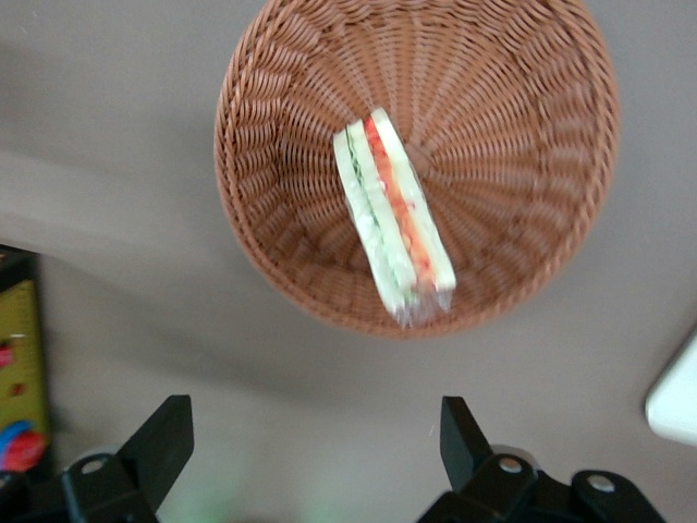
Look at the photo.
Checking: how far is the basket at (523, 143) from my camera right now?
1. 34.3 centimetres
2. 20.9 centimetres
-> 1
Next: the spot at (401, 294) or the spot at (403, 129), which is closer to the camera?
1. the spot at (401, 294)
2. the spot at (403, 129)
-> 1
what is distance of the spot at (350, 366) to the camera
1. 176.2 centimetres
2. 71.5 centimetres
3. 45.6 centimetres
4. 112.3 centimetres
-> 3
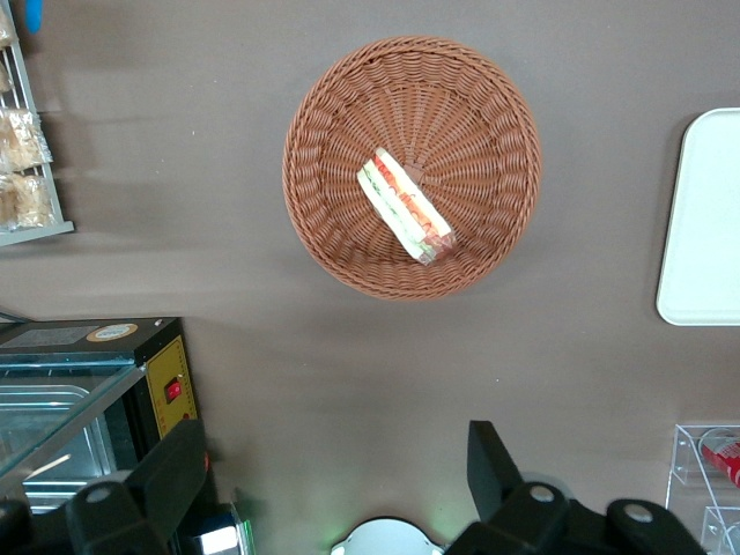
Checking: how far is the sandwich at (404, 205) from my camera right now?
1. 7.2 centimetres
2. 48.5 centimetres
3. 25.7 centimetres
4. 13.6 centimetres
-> 2
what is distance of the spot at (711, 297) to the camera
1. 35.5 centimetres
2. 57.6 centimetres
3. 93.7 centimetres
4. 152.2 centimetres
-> 2
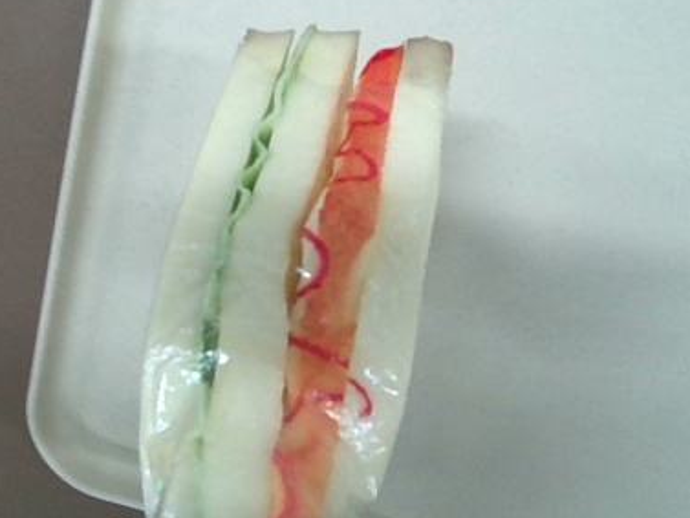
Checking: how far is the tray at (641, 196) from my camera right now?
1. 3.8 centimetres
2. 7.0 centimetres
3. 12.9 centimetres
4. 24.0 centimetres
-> 4
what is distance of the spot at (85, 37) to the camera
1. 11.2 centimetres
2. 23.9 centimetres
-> 2
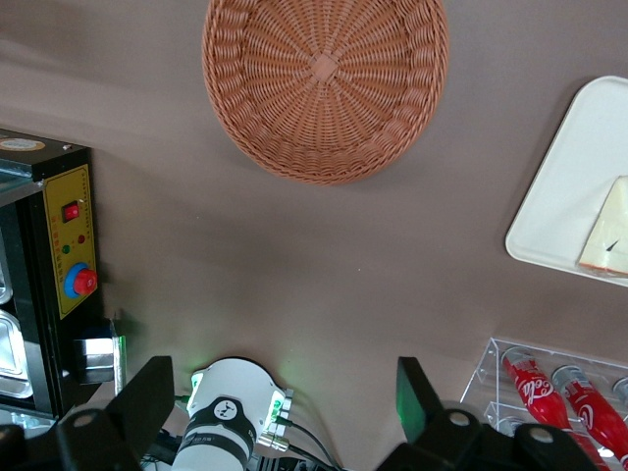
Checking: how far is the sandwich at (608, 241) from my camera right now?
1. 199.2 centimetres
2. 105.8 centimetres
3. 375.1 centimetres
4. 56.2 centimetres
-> 4
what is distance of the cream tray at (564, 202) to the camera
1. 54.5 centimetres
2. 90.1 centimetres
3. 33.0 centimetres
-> 1
